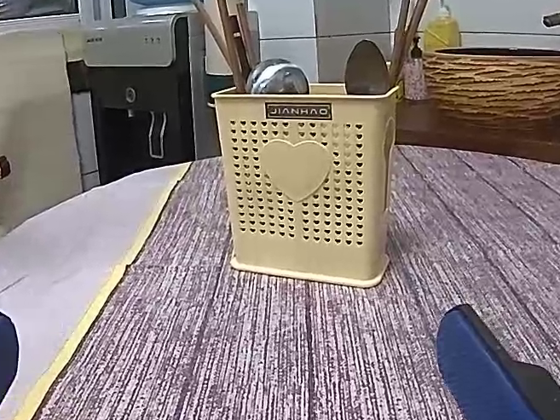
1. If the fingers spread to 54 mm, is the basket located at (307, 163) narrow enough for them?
no
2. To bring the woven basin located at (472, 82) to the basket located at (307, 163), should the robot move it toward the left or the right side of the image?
left
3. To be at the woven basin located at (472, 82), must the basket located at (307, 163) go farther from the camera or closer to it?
farther
